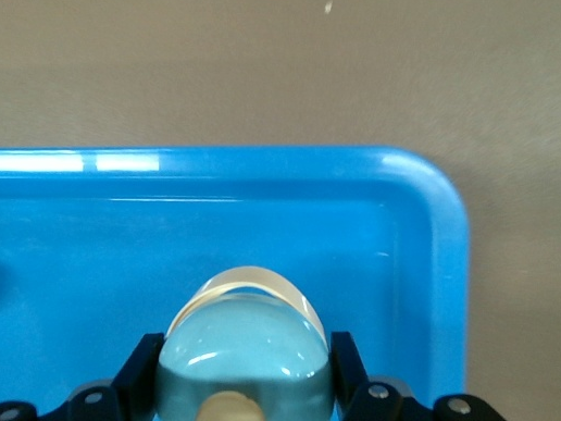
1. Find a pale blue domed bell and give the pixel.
column 245, row 392
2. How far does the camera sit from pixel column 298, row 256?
about 8.1 inches
